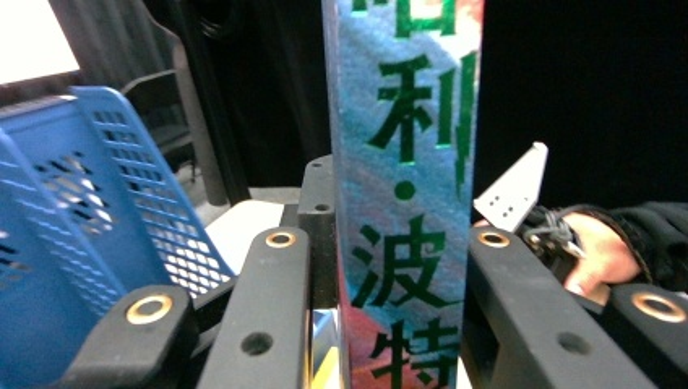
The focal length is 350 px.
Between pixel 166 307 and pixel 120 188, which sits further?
pixel 120 188

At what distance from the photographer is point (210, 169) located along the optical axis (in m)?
1.553

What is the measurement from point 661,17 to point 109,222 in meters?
0.872

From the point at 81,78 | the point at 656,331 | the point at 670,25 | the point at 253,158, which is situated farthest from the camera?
the point at 81,78

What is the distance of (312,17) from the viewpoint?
111.9 cm

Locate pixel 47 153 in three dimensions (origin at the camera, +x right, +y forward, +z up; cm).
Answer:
(-26.7, 31.4, 3.8)

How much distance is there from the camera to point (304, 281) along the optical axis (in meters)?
0.064

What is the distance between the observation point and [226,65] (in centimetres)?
139.3

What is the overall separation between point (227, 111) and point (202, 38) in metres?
0.307

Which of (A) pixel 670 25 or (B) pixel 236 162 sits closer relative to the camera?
(A) pixel 670 25

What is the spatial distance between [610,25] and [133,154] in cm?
78.0

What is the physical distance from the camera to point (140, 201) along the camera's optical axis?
0.369m

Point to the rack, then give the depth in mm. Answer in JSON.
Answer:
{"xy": [98, 201], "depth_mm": 354}

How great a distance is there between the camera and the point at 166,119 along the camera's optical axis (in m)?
2.089

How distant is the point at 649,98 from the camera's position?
0.664 meters

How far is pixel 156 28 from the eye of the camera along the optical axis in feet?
7.344

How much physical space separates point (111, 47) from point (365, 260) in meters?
2.552

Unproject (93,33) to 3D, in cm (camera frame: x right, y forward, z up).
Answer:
(-139.4, 194.0, 90.0)
